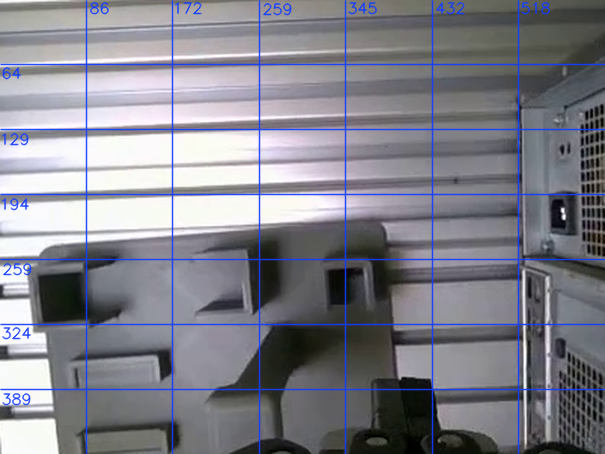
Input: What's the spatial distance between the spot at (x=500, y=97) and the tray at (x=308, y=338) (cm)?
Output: 19.1 cm
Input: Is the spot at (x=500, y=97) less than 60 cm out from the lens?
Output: Yes
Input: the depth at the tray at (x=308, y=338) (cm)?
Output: 37.3 cm
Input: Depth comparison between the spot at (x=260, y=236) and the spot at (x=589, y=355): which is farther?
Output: The spot at (x=260, y=236)
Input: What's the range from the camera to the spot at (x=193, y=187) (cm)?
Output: 38.2 cm
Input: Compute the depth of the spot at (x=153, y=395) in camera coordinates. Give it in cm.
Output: 38.0 cm
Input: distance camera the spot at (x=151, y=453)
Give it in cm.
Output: 37.5 cm
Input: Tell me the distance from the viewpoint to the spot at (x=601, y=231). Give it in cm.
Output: 27.3 cm
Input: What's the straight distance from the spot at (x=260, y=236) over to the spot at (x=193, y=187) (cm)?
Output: 5.2 cm
